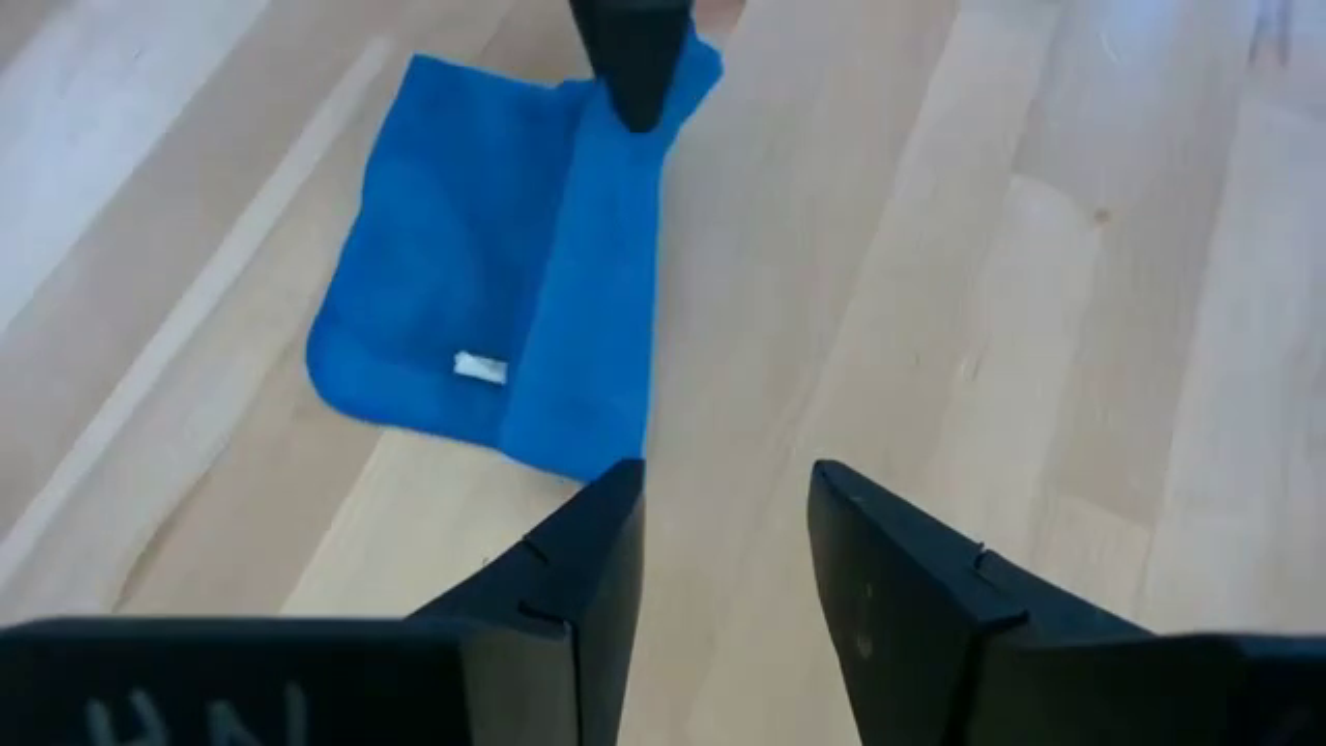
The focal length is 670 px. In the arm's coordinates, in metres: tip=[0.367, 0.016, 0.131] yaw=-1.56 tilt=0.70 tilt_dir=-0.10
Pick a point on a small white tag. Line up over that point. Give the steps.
Small white tag: at (477, 367)
Going straight down, the gripper lands at: (663, 562)
Error right in the picture ≈ -0.069 m
Error up in the picture ≈ 0.068 m
Picture right, in the arm's axes = (cos(yaw), sin(yaw)) = (cos(-1.56), sin(-1.56)) = (0.011, -1.000)
Picture up, in the arm's axes = (-sin(yaw), cos(yaw)) = (1.000, 0.011)
Move = error right · picture right + error up · picture up = -0.069 · (0.011, -1.000) + 0.068 · (1.000, 0.011) = (0.067, 0.070) m
Goal = tip + move = (0.367, 0.016) + (0.067, 0.070) = (0.434, 0.086) m
Distance to move = √(0.067² + 0.070²) = 0.097 m
Already lined up (within 0.02 m)? 0.097 ≥ 0.02, so no
